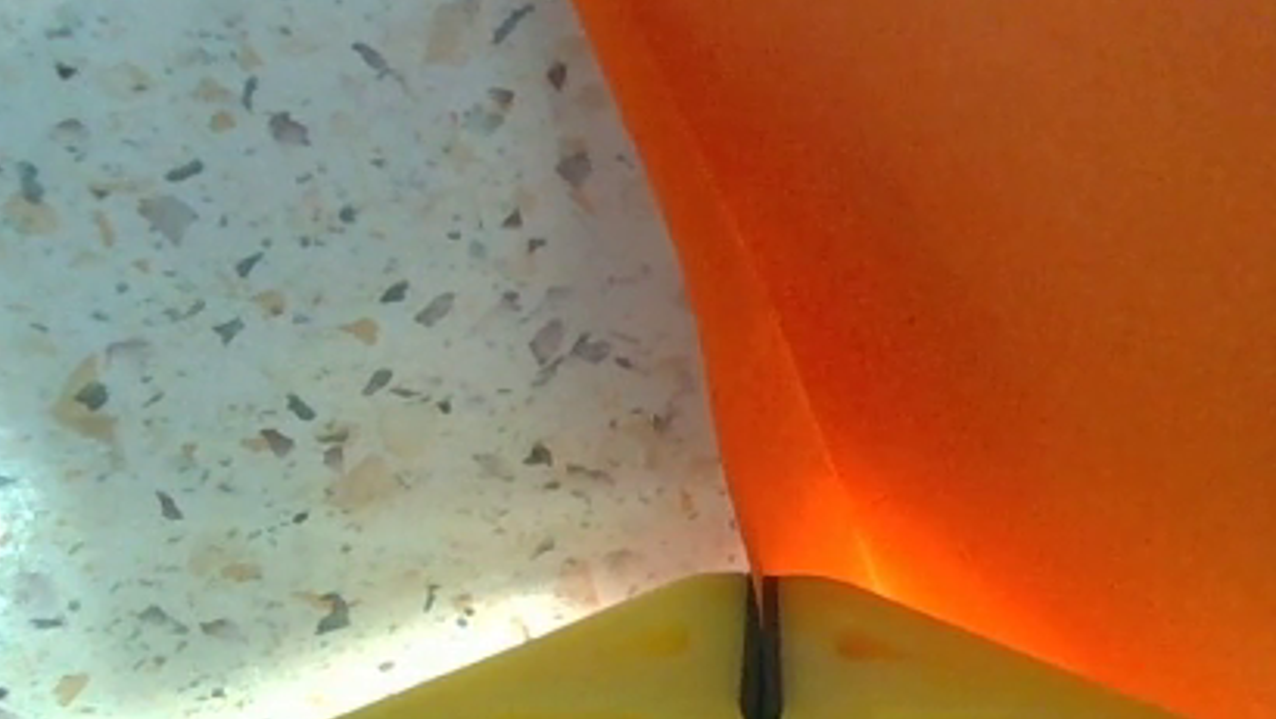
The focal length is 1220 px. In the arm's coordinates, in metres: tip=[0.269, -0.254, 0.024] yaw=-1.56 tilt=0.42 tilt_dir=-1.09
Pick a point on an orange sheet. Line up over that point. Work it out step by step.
Orange sheet: at (1221, 315)
Spot straight below the gripper: (705, 540)
Error right in the image ≈ 0.036 m
Error up in the image ≈ 0.024 m
Image right, in the arm's axes = (cos(yaw), sin(yaw)) = (cos(-1.56), sin(-1.56)) = (0.011, -1.000)
Image up, in the arm's axes = (-sin(yaw), cos(yaw)) = (1.000, 0.011)
Move = error right × image right + error up × image up = 0.036 × (0.011, -1.000) + 0.024 × (1.000, 0.011) = (0.024, -0.036) m
Goal = tip + move = (0.269, -0.254) + (0.024, -0.036) = (0.293, -0.290) m
Length of the move = √(0.024² + (-0.036)²) = 0.043 m
Lined up to begin with (within 0.02 m)? 0.043 ≥ 0.02, so no
